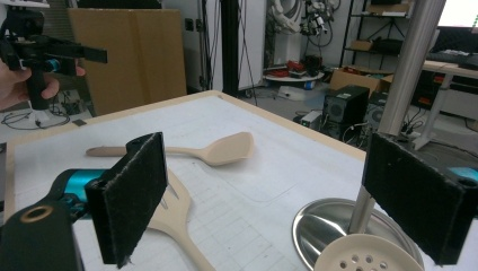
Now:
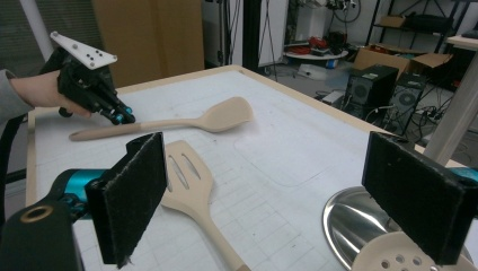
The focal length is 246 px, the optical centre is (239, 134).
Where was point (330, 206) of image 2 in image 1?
[299, 217]
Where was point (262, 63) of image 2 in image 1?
[241, 87]
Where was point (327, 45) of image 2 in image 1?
[304, 68]
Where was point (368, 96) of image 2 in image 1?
[343, 114]
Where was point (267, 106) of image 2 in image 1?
[243, 128]
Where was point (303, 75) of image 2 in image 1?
[283, 96]
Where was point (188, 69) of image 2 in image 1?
[171, 94]
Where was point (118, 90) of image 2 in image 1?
[100, 118]
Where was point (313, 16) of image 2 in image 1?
[289, 41]
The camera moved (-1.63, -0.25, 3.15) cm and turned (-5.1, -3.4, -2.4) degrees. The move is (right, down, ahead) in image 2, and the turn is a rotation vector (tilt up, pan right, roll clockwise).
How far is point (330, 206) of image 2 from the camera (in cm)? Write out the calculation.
In image 1: (299, 217)
Lens distortion: small
With the camera's turn undone = (299, 217) rotated by (5.1, 3.4, 2.4) degrees = (310, 197)
Disparity in x = 310 - 330 = -20 px
Pixels from centre = 310 - 239 = 71 px
Depth = (focal length * move right - pixels from centre * move ahead) / disparity = (246 * (-1.63) - 71 * 3.15) / (-20) = (-400.98 - 223.65) / (-20) = -624.63 / (-20) = 31.2 cm
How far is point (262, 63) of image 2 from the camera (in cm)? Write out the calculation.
In image 1: (241, 87)
Lens distortion: small
With the camera's turn undone = (241, 87) rotated by (5.1, 3.4, 2.4) degrees = (258, 64)
Disparity in x = 258 - 262 = -4 px, too small to triangulate
Depth: about 251.0 cm
